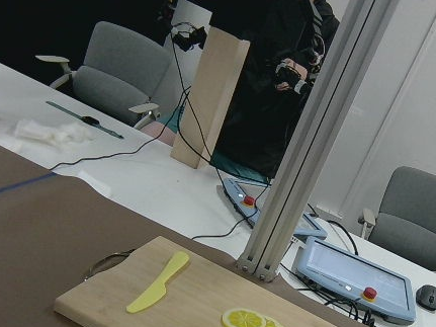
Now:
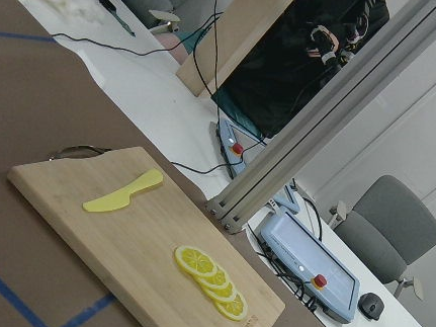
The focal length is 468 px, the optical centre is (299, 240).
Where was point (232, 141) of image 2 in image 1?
[241, 195]
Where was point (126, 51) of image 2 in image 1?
[120, 154]
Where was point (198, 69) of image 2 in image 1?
[188, 143]
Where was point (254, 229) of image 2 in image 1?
[290, 268]
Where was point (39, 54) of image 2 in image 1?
[46, 190]
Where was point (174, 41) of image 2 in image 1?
[159, 127]
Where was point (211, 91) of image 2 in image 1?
[207, 158]
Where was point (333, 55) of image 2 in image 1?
[303, 82]
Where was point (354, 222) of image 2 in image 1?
[385, 223]
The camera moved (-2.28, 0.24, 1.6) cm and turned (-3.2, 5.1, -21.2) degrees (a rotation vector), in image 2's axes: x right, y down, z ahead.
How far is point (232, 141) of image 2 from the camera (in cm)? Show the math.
In image 1: (241, 195)
Lens distortion: small
With the camera's turn undone = (241, 195) rotated by (3.2, -5.1, 21.2) degrees = (224, 142)
Parallax in x = 224 - 232 = -8 px, too small to triangulate
Estimated depth ~ 124.7 cm
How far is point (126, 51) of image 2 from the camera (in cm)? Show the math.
In image 1: (120, 154)
Lens distortion: small
With the camera's turn undone = (120, 154) rotated by (3.2, -5.1, 21.2) degrees = (119, 53)
Parallax in x = 119 - 126 = -7 px, too small to triangulate
Estimated depth ~ 121.1 cm
